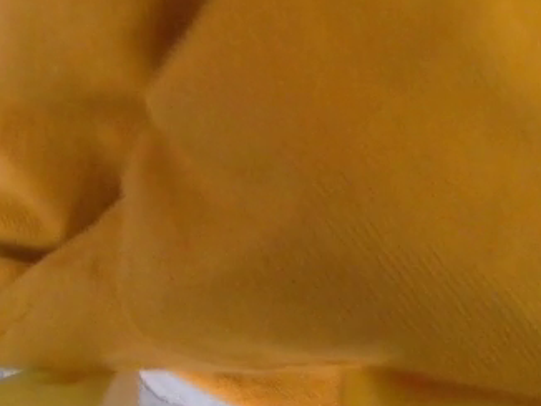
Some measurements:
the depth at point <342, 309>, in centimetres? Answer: 7.1
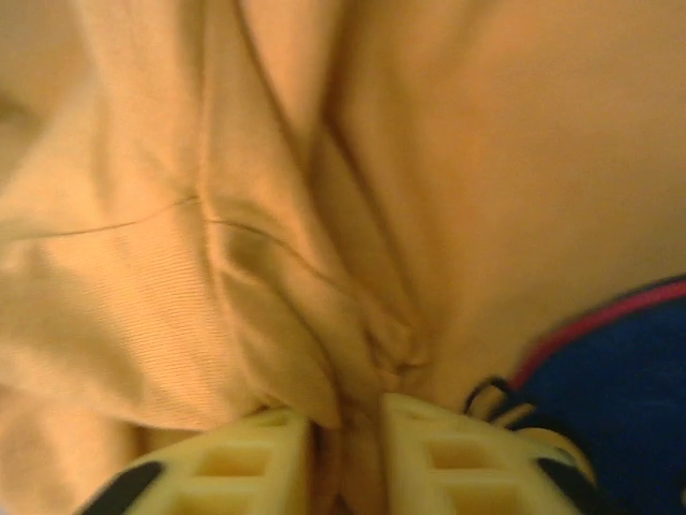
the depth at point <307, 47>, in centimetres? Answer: 8.2
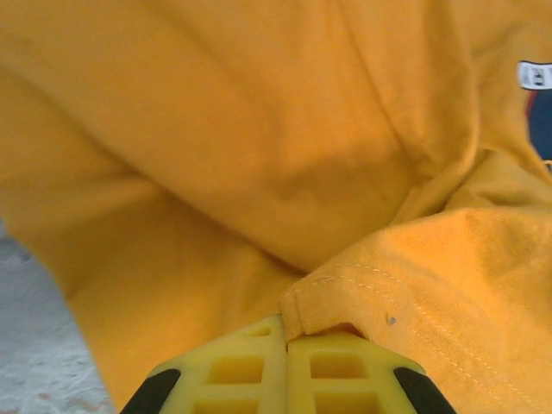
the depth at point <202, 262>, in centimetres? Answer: 17.0
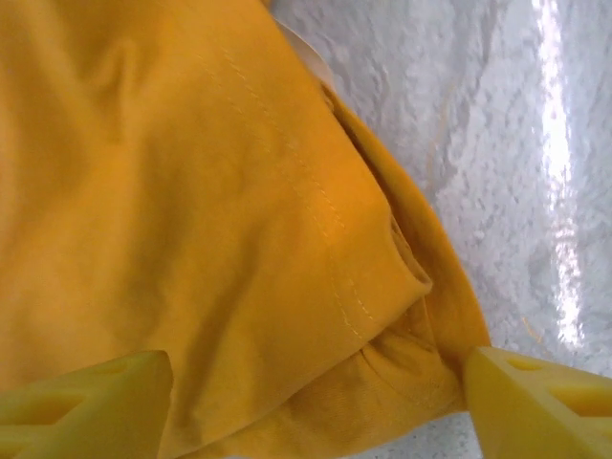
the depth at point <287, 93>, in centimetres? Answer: 10.3
